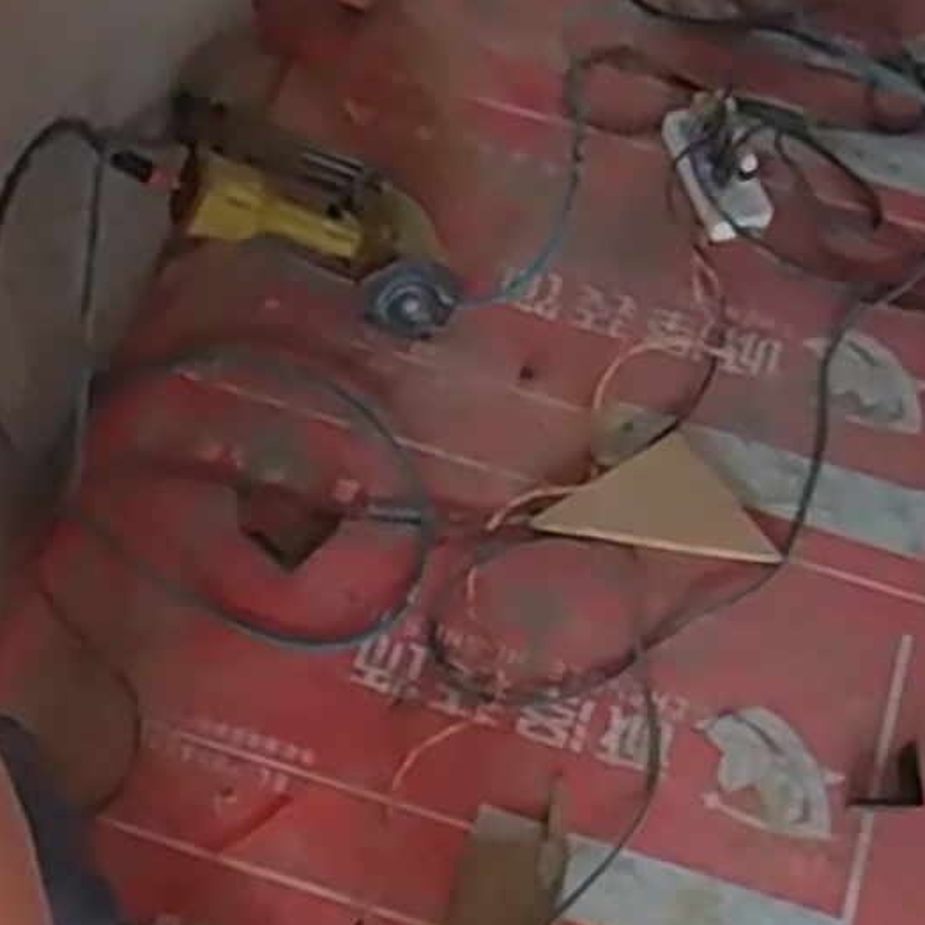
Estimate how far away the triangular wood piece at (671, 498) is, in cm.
154.7
